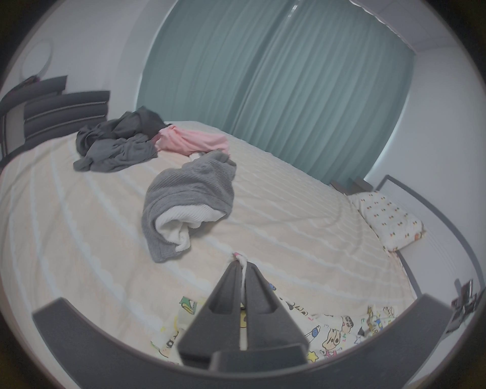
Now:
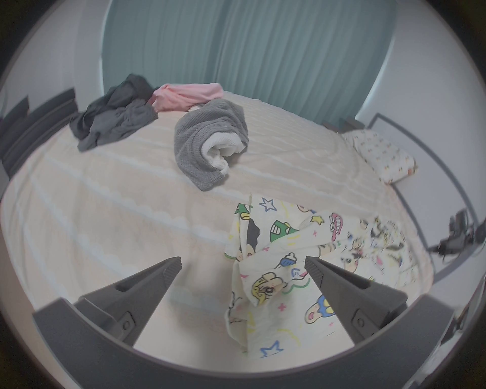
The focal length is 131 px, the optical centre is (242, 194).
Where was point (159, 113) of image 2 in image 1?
[160, 152]
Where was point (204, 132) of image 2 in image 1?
[162, 204]
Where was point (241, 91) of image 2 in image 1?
[257, 139]
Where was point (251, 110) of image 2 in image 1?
[257, 164]
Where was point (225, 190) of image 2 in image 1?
[179, 267]
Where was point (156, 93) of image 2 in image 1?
[161, 132]
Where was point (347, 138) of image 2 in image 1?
[354, 201]
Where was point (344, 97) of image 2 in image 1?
[355, 157]
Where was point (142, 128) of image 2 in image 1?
[136, 165]
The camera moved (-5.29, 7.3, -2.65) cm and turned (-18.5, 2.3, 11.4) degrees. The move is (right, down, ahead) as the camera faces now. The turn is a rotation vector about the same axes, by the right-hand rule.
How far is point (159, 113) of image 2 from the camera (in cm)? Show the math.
Same point in image 1: (160, 152)
Lens distortion: too large to triangulate
Depth by eye ≈ 36.4 cm
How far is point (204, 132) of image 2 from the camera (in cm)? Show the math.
Same point in image 1: (162, 204)
Lens distortion: too large to triangulate
Depth by eye ≈ 17.3 cm
